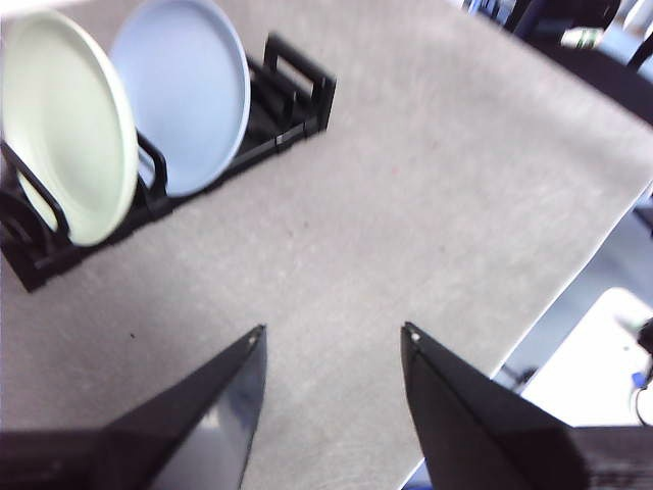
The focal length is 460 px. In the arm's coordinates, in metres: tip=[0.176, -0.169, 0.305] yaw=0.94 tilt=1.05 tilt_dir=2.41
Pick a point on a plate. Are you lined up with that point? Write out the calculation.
Plate: at (66, 112)
Spot straight below the gripper: below the picture
Gap right in the picture ≈ -0.222 m
Gap up in the picture ≈ 0.309 m
Picture right, in the arm's axes = (cos(yaw), sin(yaw)) = (cos(0.94), sin(0.94)) = (0.590, 0.808)
Picture up, in the arm's axes = (-sin(yaw), cos(yaw)) = (-0.808, 0.590)
Move = gap right × picture right + gap up × picture up = -0.222 × (0.590, 0.808) + 0.309 × (-0.808, 0.590) = (-0.381, 0.003) m
Goal = tip + move = (0.176, -0.169) + (-0.381, 0.003) = (-0.205, -0.166) m
Distance to move = √((-0.381)² + 0.003²) = 0.381 m
Lined up (within 0.02 m)? 0.381 ≥ 0.02, so no
